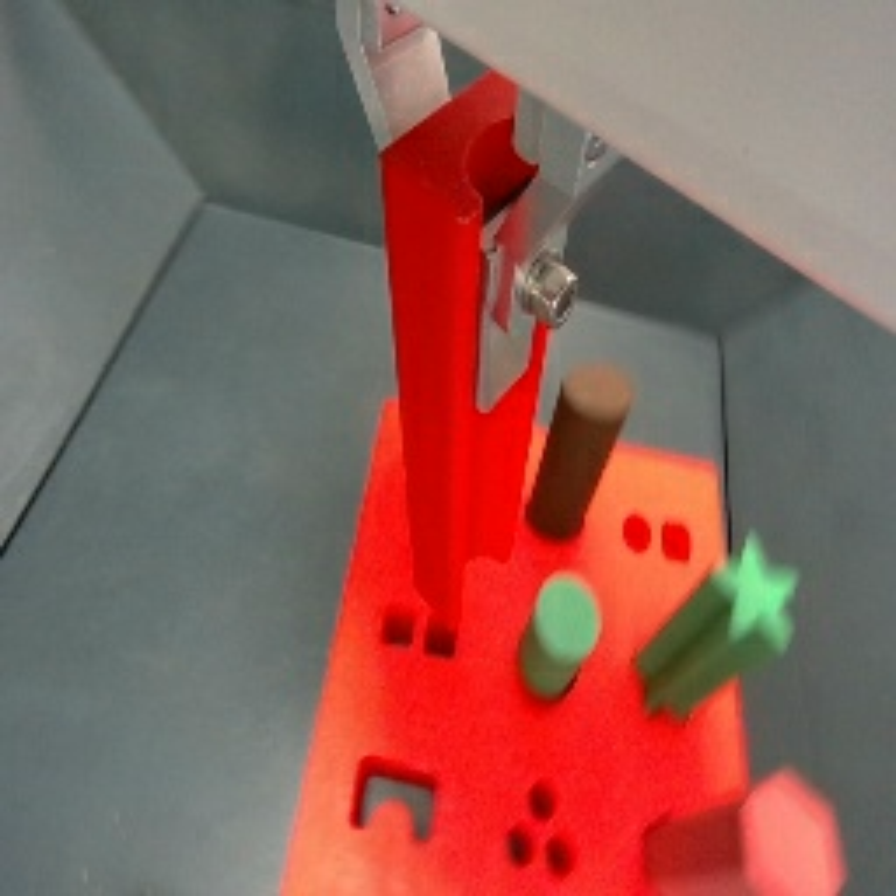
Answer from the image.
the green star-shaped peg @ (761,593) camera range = 8.8 in
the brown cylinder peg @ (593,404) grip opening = 1.2 in
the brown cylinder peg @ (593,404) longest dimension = 3.7 in
